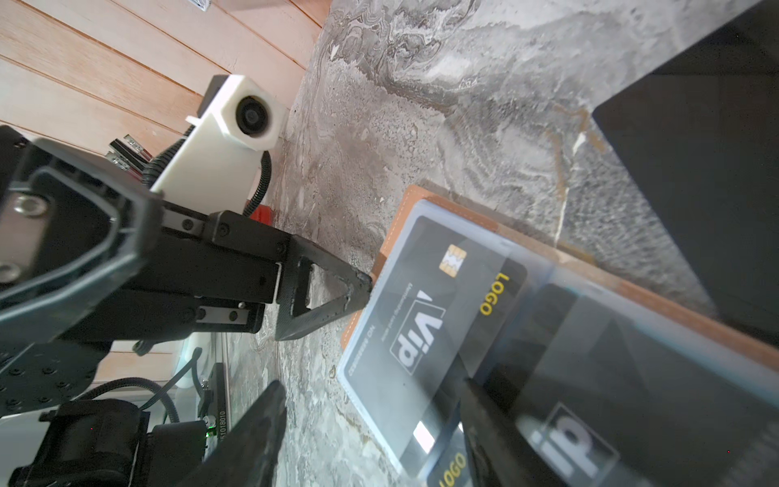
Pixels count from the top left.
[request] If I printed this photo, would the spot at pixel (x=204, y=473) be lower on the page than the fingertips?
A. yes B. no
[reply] A
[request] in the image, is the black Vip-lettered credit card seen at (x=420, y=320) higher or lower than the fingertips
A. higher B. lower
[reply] A
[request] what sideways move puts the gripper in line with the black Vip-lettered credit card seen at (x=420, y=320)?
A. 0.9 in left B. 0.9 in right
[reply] B
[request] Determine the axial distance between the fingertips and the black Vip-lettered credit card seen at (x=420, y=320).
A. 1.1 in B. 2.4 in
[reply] A
